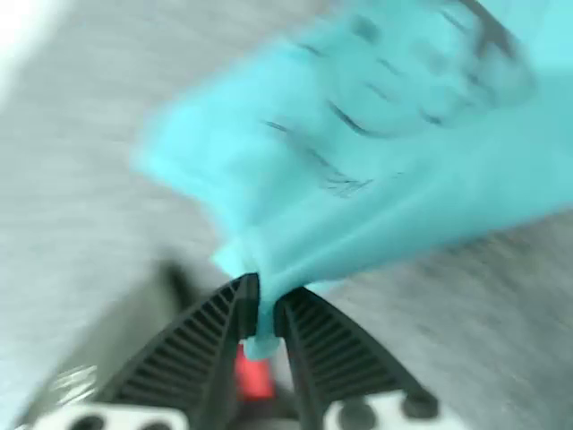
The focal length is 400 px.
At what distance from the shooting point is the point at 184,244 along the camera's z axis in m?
0.299

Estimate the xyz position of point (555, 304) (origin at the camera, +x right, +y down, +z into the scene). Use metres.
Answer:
(0.152, 0.050, 0.227)

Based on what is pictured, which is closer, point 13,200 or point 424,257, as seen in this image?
point 424,257

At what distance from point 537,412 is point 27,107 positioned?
16.73 inches

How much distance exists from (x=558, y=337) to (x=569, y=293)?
0.026 metres

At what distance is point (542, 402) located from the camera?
22.9 cm

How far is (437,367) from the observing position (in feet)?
0.808

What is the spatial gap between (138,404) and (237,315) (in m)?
0.041

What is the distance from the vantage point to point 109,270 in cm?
31.9

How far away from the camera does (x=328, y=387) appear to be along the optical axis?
0.277 ft

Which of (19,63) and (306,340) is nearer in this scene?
(306,340)

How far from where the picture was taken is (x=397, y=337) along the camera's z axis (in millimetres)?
254

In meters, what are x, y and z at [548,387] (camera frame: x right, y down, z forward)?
(0.149, 0.097, 0.228)

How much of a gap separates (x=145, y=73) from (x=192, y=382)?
27.3 cm

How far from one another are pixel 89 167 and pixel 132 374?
0.275 meters

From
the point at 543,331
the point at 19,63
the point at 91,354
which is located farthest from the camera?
the point at 19,63

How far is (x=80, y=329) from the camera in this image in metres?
0.329

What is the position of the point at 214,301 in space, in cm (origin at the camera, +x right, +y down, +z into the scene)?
(-2.0, 2.4, 11.6)

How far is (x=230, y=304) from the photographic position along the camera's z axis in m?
0.114

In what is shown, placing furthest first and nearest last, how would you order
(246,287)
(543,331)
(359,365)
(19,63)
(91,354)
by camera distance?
(19,63) → (91,354) → (543,331) → (246,287) → (359,365)

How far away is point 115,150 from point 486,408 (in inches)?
12.11

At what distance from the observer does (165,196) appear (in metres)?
0.302

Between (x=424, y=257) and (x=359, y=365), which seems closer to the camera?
(x=359, y=365)
